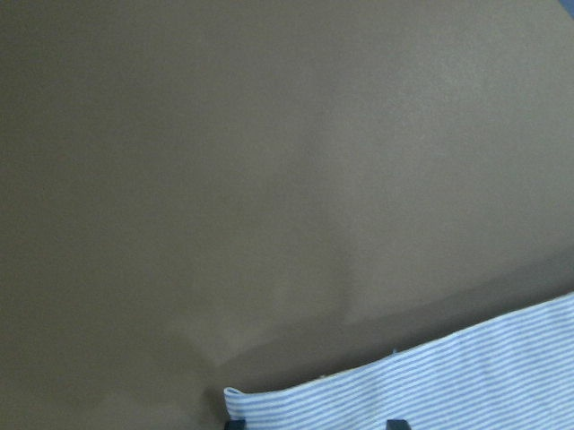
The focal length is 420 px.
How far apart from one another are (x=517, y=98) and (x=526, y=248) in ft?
0.234

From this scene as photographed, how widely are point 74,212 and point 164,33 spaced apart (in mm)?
68

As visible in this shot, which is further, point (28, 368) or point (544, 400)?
point (544, 400)

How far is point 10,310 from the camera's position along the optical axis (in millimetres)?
133

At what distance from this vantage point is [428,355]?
165 millimetres

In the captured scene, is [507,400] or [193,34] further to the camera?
[507,400]

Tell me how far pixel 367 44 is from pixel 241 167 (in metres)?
0.072

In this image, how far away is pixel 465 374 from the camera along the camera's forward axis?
0.554ft

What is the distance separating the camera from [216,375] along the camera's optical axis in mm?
155

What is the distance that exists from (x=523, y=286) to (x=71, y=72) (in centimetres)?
21.1

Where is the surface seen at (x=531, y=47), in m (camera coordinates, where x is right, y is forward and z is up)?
(0.114, 0.195, 0.080)

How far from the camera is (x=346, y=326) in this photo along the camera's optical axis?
171 mm

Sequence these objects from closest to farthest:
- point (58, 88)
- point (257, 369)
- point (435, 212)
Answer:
point (58, 88) → point (257, 369) → point (435, 212)

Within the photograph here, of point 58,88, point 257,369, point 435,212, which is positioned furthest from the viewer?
point 435,212

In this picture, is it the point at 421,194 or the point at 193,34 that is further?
the point at 421,194

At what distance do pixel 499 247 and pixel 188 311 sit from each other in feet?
0.469

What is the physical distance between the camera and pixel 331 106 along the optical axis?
16.5cm

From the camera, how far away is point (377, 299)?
176mm

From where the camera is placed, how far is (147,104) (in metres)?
0.143

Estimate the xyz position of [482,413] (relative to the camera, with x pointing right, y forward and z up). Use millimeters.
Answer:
(78, 168, -79)

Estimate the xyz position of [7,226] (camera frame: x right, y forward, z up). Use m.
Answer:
(-0.089, 0.131, -0.003)

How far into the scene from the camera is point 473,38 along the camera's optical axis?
184mm

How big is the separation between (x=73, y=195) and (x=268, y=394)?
0.094 metres
